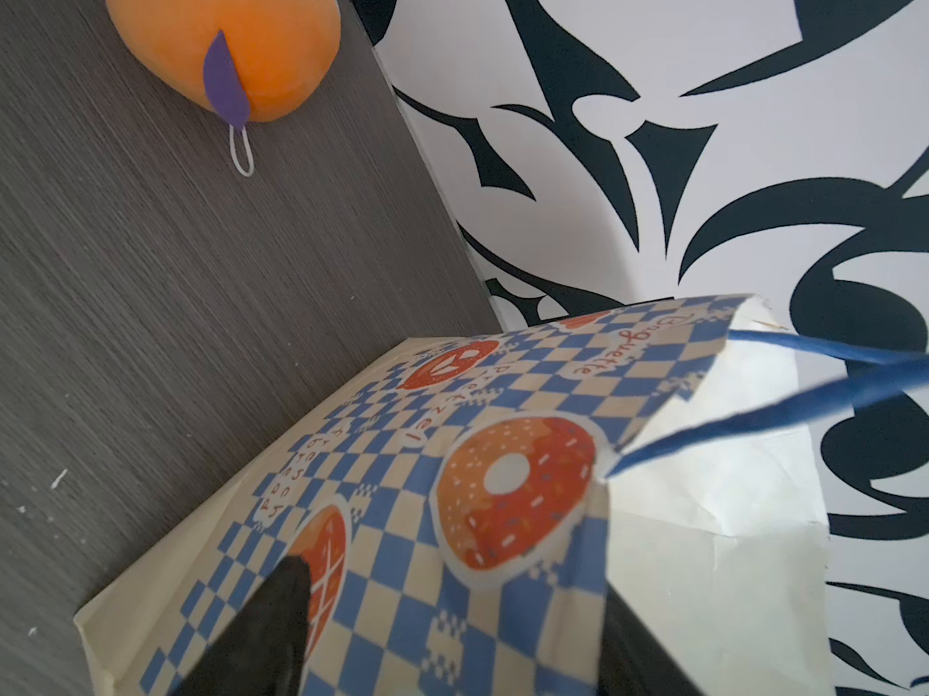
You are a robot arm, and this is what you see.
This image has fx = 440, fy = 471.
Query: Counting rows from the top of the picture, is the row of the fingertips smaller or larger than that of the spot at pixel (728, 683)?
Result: Smaller.
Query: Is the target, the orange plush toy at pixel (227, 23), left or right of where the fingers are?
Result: Left.
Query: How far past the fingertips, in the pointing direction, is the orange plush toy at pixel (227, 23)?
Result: 21.0 cm.
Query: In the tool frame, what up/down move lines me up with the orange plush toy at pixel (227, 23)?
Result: Up 11.9 cm.
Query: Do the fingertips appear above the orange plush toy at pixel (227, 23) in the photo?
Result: No.
